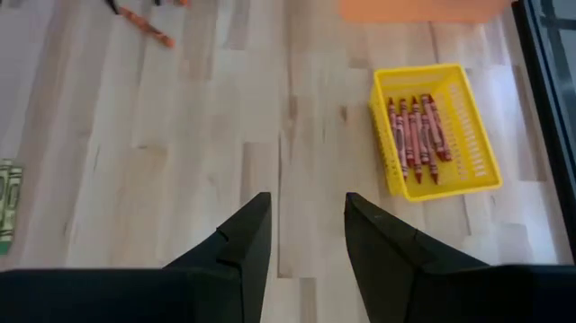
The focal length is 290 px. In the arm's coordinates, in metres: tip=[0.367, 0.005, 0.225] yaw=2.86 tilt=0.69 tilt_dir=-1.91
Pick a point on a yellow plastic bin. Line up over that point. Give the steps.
Yellow plastic bin: pixel (436, 135)
Spot straight below the gripper: (286, 242)
Offset right in the image ≈ 0.188 m
Offset up in the image ≈ 0.131 m
Image right, in the arm's axes = (cos(yaw), sin(yaw)) = (cos(2.86), sin(2.86)) = (-0.961, 0.278)
Image up, in the arm's axes = (-sin(yaw), cos(yaw)) = (-0.278, -0.961)
Move = offset right × image right + offset up × image up = 0.188 × (-0.961, 0.278) + 0.131 × (-0.278, -0.961) = (-0.217, -0.074) m
New position = tip + move = (0.367, 0.005) + (-0.217, -0.074) = (0.150, -0.069) m
Length of the move = √((-0.217)² + (-0.074)²) = 0.229 m
Lined up before moving (within 0.02 m)? 0.229 ≥ 0.02, so no
